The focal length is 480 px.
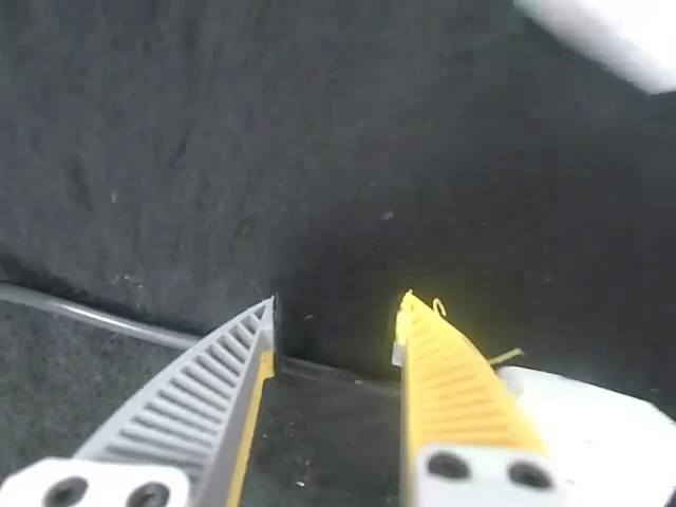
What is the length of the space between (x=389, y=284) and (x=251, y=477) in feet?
0.22

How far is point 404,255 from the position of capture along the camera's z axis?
12.8 centimetres

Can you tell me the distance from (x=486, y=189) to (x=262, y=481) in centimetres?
10.3

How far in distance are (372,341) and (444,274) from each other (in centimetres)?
2.7

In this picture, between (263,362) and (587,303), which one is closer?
(263,362)

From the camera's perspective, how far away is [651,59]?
10.4cm

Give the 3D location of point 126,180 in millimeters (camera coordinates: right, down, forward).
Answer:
(-49, -16, 118)

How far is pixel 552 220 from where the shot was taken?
13.0 centimetres

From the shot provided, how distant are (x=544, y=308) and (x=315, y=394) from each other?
0.07m

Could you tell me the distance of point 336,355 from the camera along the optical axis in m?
0.13

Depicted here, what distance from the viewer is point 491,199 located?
0.417 ft

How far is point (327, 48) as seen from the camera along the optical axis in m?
0.12

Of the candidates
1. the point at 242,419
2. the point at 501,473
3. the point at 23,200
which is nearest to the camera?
the point at 501,473

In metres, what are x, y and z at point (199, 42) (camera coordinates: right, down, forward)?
(-0.030, -0.048, 0.114)

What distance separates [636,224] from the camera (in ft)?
0.43

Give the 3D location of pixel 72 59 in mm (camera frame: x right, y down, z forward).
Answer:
(-59, -43, 112)

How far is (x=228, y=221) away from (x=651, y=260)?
116 mm

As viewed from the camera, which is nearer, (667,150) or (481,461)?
(481,461)

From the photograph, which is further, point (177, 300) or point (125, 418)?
point (177, 300)

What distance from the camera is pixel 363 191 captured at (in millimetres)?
124

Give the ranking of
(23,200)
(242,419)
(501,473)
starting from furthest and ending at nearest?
(23,200)
(242,419)
(501,473)

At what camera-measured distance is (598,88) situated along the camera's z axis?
0.406 feet

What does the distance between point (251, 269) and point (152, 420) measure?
0.05 m
